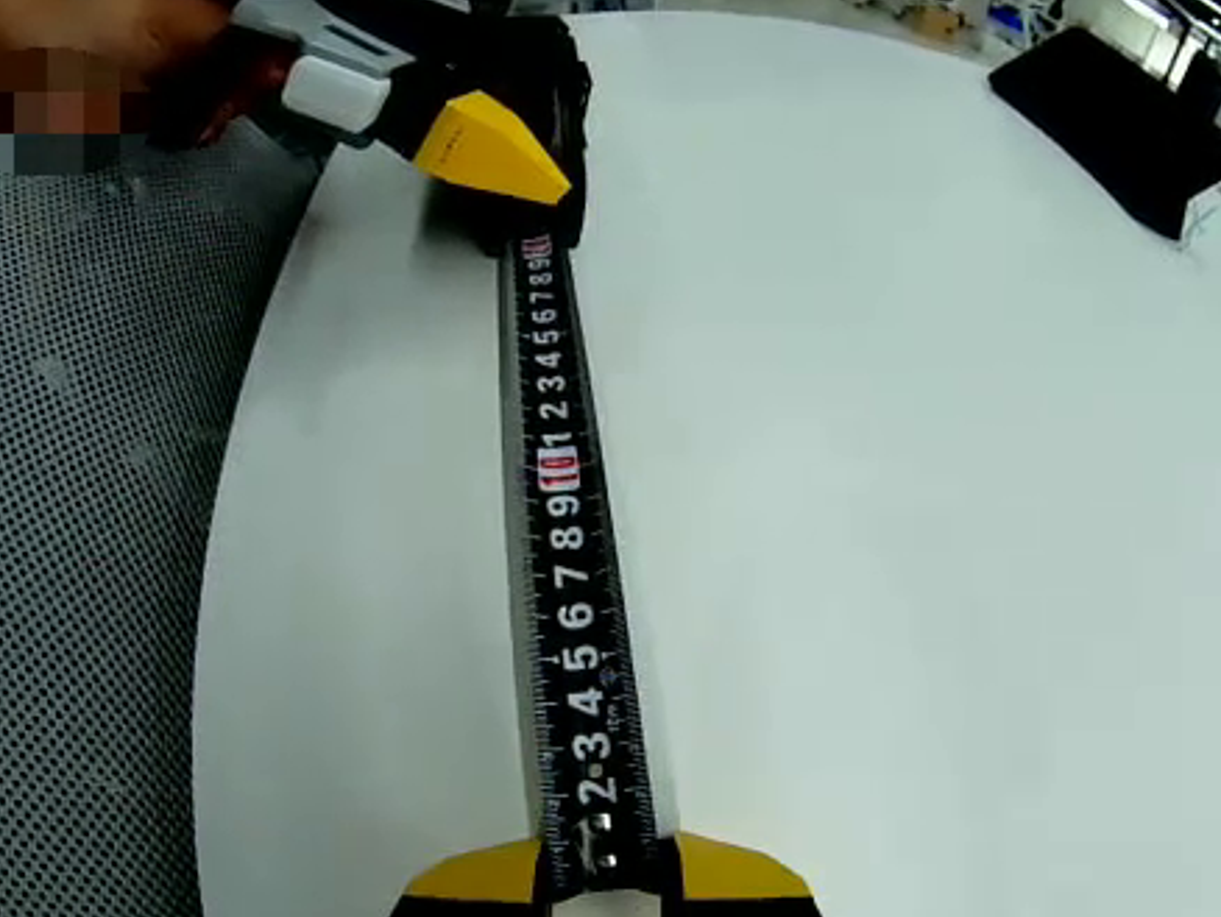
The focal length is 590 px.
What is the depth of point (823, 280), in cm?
20.0
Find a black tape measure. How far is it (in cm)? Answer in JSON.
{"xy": [575, 653], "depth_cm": 12.6}
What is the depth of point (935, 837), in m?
0.124
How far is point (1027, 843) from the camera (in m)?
0.121
